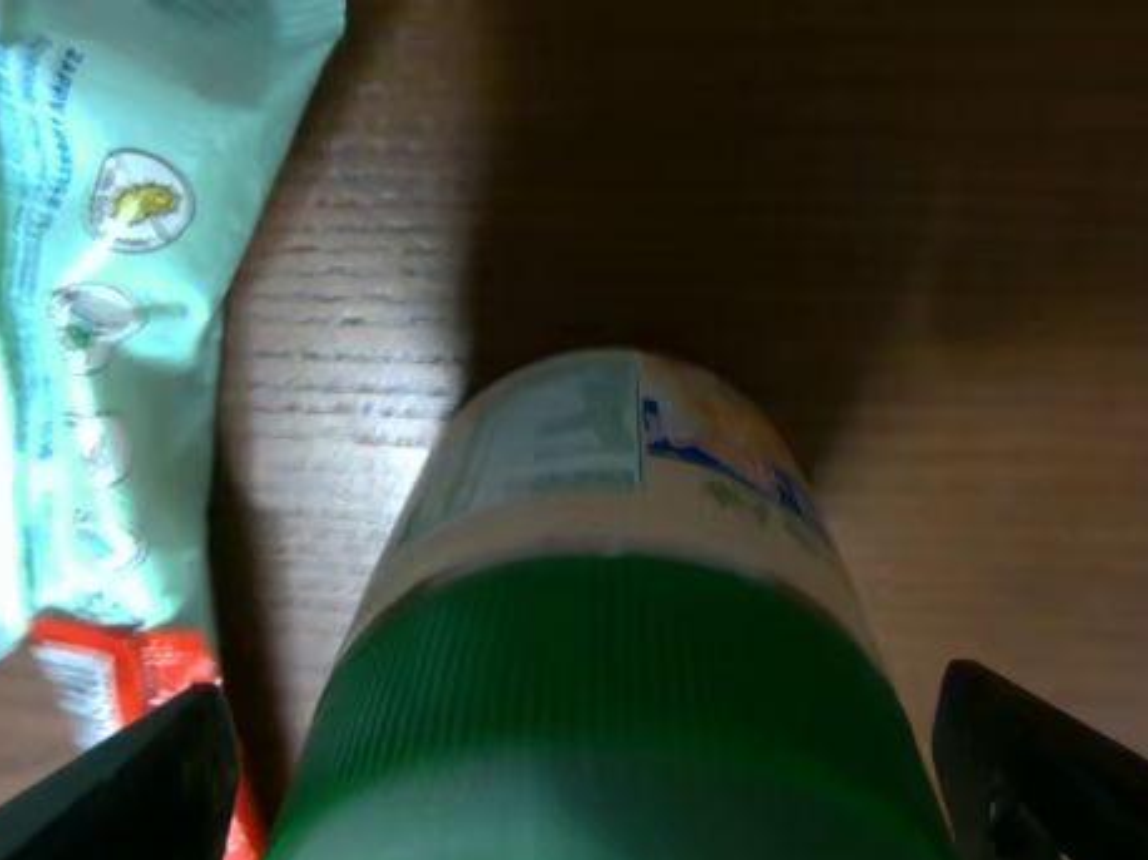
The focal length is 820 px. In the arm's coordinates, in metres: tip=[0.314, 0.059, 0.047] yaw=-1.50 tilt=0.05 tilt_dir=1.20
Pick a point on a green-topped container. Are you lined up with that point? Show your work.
Green-topped container: pixel (610, 725)
Going straight down, the gripper lands at: (581, 516)
Error right in the picture: about 0.005 m
Error up in the picture: about 0.025 m, after correcting for the viewing angle (in raw pixels, the point is below the landing spot)
Picture right, in the arm's axes = (cos(yaw), sin(yaw)) = (cos(-1.50), sin(-1.50)) = (0.071, -0.997)
Picture up, in the arm's axes = (-sin(yaw), cos(yaw)) = (0.997, 0.071)
Move = error right * picture right + error up * picture up = 0.005 * (0.071, -0.997) + 0.025 * (0.997, 0.071) = (0.025, -0.003) m
Goal = tip + move = (0.314, 0.059) + (0.025, -0.003) = (0.339, 0.056) m
Length of the move = sqrt(0.025^2 + (-0.003)^2) = 0.025 m
Lined up (within 0.02 m)? 0.025 >= 0.02, so no
